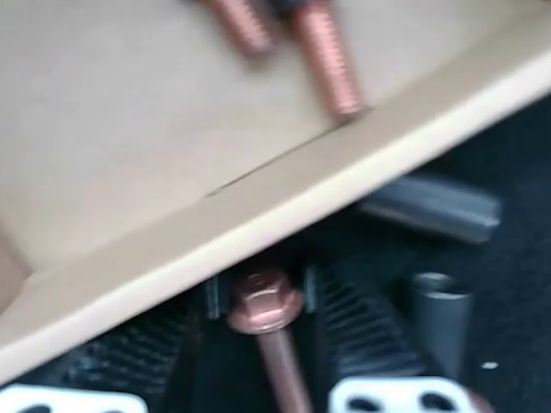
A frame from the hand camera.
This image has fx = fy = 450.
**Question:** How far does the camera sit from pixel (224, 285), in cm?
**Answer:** 11.6 cm

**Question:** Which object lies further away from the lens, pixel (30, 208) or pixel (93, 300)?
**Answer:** pixel (30, 208)

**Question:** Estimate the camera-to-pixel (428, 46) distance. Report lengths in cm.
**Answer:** 11.2 cm

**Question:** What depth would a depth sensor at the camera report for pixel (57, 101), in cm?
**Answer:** 10.8 cm

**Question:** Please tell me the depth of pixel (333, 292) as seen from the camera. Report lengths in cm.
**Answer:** 10.3 cm

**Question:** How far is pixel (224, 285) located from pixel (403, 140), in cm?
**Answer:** 6.0 cm

